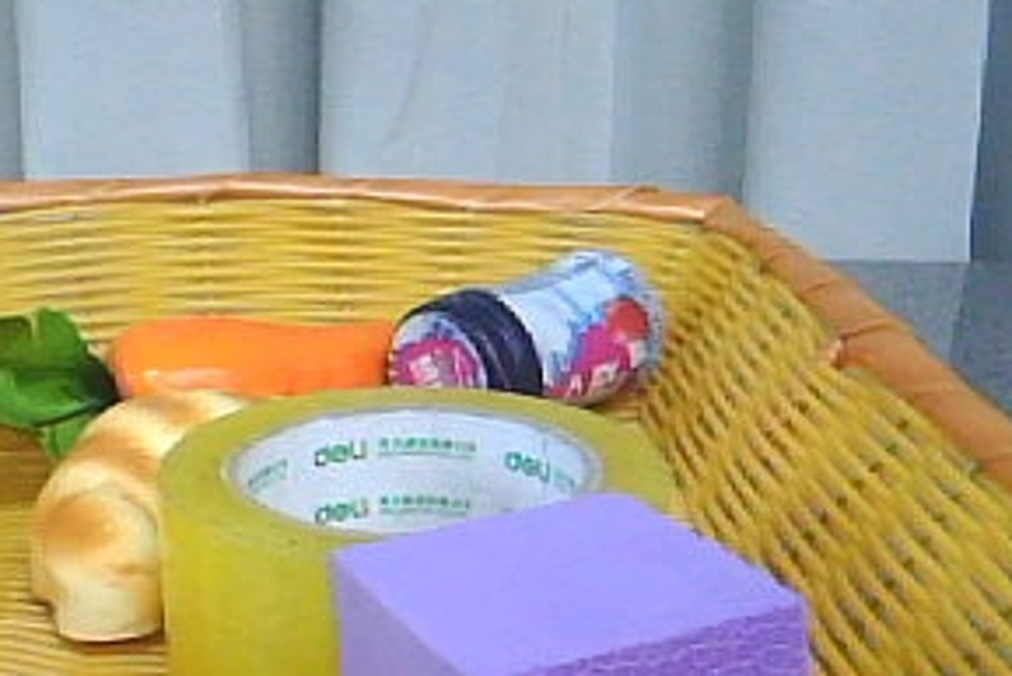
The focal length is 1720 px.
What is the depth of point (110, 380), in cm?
48.5
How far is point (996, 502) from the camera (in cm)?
34.0
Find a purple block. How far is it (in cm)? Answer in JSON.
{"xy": [579, 625], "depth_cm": 26.8}
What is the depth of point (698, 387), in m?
0.513
